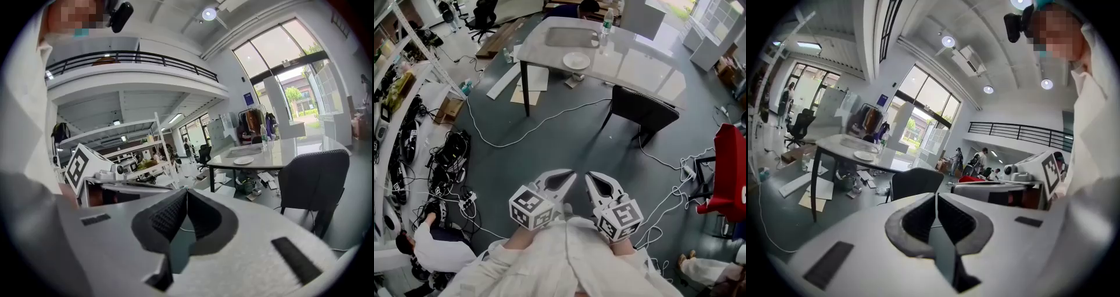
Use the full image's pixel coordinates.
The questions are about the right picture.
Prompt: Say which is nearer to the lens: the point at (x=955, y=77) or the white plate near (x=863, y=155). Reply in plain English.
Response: In this photo, of the point at (x=955, y=77) and the white plate near (x=863, y=155), the one closer to the camera is the white plate near (x=863, y=155).

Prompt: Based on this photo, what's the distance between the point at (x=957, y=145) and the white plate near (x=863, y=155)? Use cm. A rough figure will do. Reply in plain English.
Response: Between the point at (x=957, y=145) and the white plate near (x=863, y=155), the distance is 515 cm.

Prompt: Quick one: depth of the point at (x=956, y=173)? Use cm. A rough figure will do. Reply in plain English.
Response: The point at (x=956, y=173) has a depth from the camera of 471 cm.

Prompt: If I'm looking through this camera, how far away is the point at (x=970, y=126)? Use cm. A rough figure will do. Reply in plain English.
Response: From the lens, the point at (x=970, y=126) is about 553 cm away.

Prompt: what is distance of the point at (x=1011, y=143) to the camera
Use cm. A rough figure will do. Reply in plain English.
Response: From the lens, the point at (x=1011, y=143) is about 330 cm away.

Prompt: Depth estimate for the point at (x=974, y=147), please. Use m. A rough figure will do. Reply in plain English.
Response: The depth of the point at (x=974, y=147) is 6.13 m.

